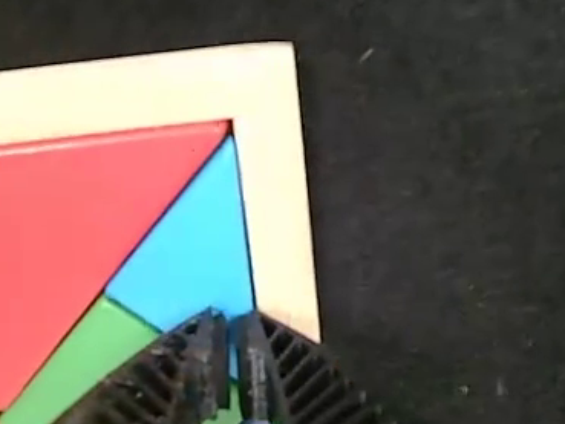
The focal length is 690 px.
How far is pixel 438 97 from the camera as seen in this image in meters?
0.12

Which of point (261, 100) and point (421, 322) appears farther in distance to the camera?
point (421, 322)

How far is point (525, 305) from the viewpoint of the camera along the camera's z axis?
140 mm

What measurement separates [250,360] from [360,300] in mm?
30

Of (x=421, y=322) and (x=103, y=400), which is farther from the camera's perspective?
(x=421, y=322)

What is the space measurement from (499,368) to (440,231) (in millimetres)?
35

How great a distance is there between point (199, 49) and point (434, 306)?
68 millimetres

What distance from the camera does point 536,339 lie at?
143 millimetres

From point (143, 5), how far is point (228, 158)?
2.9 cm

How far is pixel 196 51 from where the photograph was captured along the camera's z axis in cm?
11.7

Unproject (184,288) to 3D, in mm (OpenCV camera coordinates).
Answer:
(-19, 15, 133)

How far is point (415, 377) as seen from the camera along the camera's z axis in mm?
145

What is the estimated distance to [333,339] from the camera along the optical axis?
5.52 inches

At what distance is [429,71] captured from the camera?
0.12 metres

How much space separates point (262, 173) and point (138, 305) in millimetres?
36

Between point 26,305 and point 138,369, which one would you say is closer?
point 138,369

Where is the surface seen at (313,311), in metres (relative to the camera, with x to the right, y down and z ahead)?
(0.006, 0.020, 0.136)

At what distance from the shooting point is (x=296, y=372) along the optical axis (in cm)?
11.1

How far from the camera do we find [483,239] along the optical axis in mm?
134

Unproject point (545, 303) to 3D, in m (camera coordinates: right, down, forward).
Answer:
(0.053, 0.019, 0.140)

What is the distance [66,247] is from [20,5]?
0.04 metres
